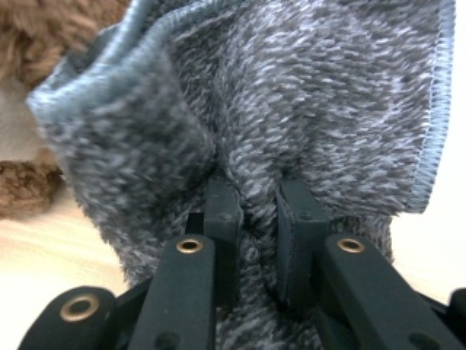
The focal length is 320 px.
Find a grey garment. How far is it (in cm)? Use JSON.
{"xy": [265, 91], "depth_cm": 8.6}
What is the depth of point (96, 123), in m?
0.070
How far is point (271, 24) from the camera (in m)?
0.087
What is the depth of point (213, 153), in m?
0.097
